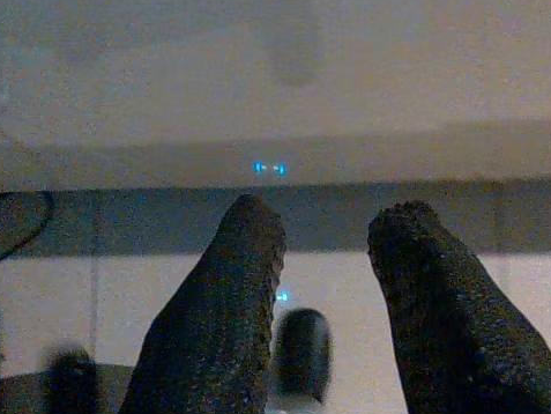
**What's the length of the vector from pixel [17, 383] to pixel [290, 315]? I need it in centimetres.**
Somewhere around 39 cm.

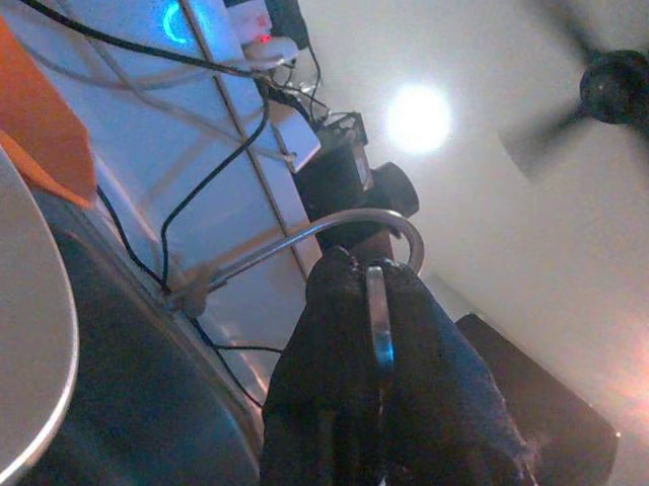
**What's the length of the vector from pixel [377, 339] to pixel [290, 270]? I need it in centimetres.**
Somewhere around 60 cm.

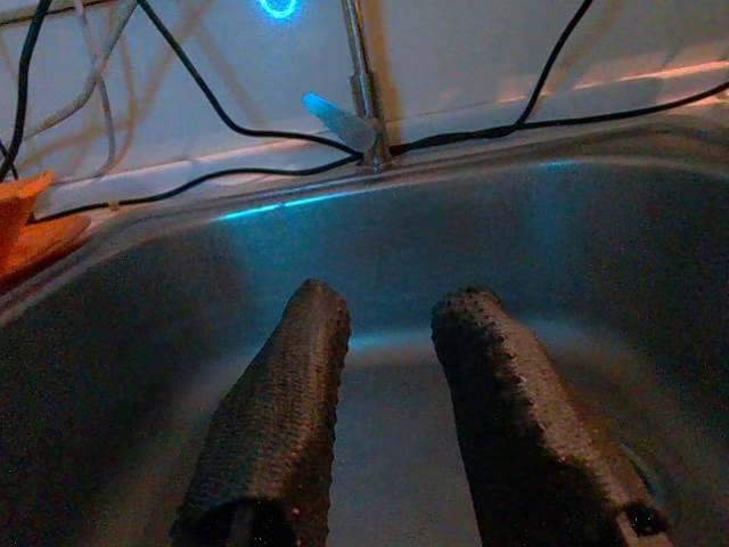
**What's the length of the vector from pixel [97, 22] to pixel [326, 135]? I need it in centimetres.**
Somewhere around 24 cm.

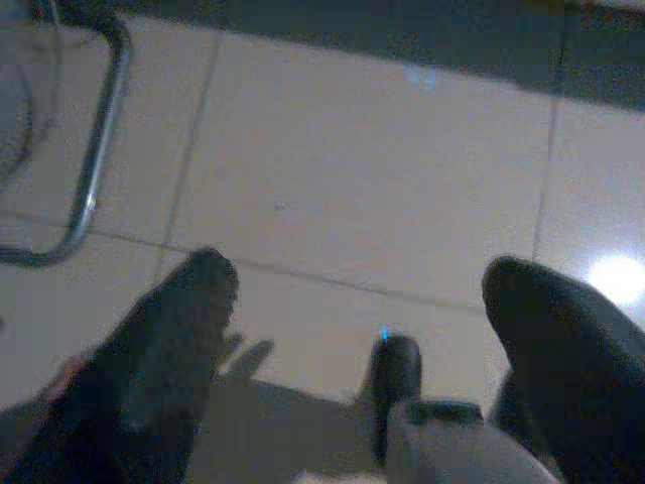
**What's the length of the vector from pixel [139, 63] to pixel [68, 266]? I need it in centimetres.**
Somewhere around 35 cm.

